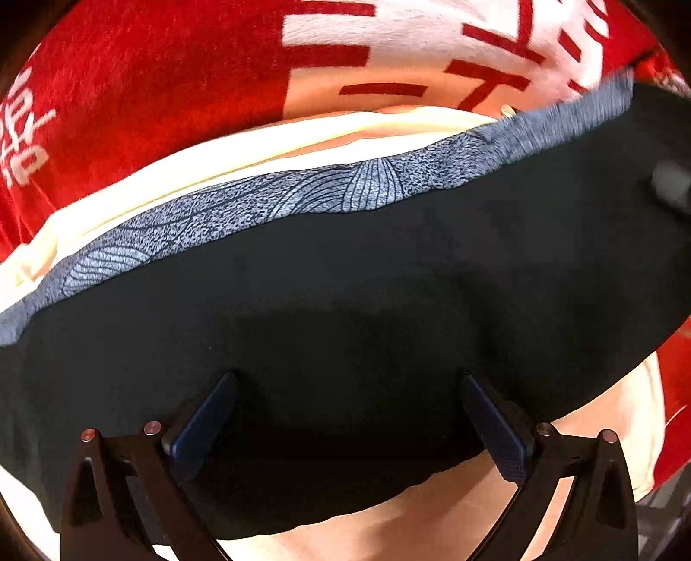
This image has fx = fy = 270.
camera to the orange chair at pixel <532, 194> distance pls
No orange chair visible
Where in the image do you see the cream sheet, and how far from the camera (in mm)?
<215, 156>, 163 mm
